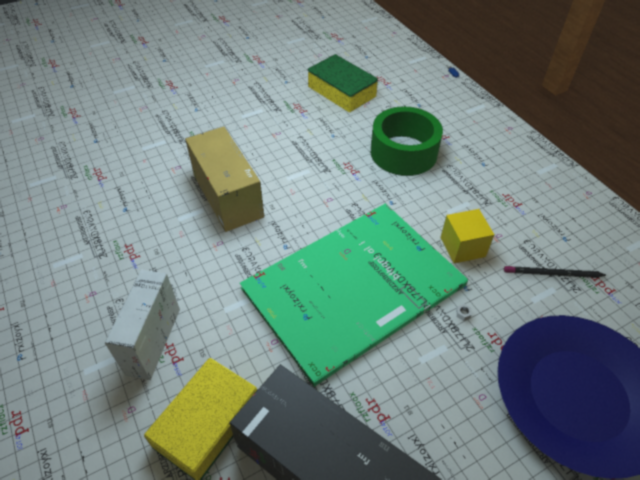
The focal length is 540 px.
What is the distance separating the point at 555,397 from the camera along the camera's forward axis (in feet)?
1.844

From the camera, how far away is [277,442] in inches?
18.50

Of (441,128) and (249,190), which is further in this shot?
(441,128)

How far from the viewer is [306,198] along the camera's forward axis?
751mm

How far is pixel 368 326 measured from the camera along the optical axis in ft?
1.992

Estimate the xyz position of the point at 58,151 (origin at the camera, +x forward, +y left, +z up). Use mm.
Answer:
(813, 396, 134)

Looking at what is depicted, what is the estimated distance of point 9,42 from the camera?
3.312 feet

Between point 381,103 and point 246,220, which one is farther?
point 381,103

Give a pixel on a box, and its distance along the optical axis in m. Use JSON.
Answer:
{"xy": [143, 325], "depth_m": 0.538}

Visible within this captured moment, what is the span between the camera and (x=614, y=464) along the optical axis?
0.509 meters

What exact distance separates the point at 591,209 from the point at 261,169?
467 millimetres

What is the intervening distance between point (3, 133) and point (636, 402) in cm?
93.3

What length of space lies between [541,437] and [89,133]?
750 millimetres

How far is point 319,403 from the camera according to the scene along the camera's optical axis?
19.39 inches

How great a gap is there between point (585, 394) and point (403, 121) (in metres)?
0.451

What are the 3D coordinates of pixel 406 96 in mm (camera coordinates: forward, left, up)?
(904, -146, 242)

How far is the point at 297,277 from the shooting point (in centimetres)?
65.0
